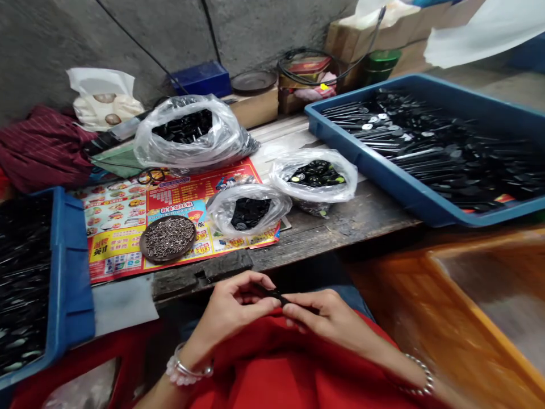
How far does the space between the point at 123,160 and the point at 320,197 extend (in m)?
0.46

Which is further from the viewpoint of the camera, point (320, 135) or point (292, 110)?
point (292, 110)

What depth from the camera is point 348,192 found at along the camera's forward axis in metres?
0.33

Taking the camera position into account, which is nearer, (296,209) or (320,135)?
(296,209)

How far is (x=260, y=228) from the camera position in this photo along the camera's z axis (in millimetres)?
322

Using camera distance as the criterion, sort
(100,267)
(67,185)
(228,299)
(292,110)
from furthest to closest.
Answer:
1. (292,110)
2. (67,185)
3. (100,267)
4. (228,299)

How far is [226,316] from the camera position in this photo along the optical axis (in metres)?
0.21

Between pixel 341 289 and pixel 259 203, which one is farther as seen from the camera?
pixel 341 289

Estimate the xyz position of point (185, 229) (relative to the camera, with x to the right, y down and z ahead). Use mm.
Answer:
(-176, 68, 339)

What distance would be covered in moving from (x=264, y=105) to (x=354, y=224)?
440mm

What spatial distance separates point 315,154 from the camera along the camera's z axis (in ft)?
1.13

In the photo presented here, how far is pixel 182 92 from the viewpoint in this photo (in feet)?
1.21

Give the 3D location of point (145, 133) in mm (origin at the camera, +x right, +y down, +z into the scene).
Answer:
(-241, -181, 303)

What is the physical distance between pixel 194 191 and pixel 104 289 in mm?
309

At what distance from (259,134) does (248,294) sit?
505mm

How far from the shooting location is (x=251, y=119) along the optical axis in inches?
18.77

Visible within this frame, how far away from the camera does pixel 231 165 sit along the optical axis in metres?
0.45

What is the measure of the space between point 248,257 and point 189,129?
1.133 ft

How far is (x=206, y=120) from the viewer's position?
0.34 m

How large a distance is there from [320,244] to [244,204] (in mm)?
171

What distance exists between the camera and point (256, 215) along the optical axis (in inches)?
13.94

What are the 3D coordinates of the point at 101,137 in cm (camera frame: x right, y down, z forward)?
(-38.2, -20.0, 34.0)

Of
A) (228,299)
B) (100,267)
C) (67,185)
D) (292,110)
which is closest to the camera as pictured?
(228,299)
